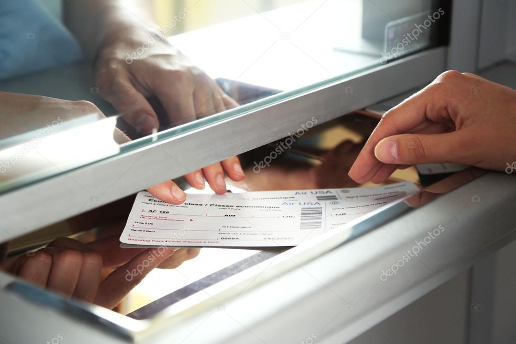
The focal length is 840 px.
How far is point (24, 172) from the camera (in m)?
0.469
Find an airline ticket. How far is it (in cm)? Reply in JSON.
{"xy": [252, 217], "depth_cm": 52.5}
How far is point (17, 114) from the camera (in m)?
0.469
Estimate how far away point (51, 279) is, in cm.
45.3
